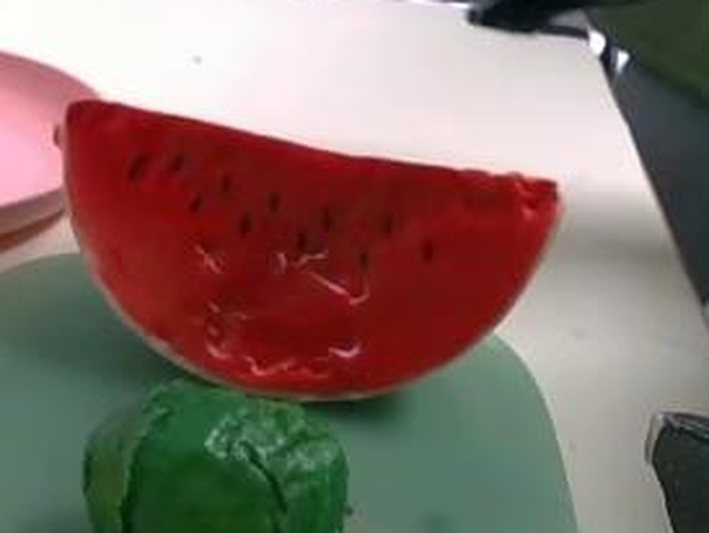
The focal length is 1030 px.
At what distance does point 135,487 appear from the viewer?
22.2cm

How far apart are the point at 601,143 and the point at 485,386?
0.28 metres

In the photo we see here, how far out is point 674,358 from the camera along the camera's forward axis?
0.40m

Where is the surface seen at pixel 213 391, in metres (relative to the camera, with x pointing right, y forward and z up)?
(-0.034, 0.240, -0.030)

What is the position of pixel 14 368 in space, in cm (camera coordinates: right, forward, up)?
(-11.1, 32.1, -3.3)

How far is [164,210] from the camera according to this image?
31.6 centimetres

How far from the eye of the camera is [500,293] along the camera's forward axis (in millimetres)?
318

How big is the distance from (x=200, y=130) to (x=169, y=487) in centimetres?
12.9

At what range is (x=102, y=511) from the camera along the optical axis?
22.6 cm

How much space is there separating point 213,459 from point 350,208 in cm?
11.3

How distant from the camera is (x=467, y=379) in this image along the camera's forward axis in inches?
14.28

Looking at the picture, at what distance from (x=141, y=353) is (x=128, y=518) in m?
0.12

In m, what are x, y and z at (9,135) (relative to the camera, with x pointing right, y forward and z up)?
(-0.163, 0.474, 0.063)

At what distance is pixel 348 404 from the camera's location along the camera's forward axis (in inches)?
13.17

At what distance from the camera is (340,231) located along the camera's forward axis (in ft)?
1.04

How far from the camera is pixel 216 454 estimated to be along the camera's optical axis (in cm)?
22.5
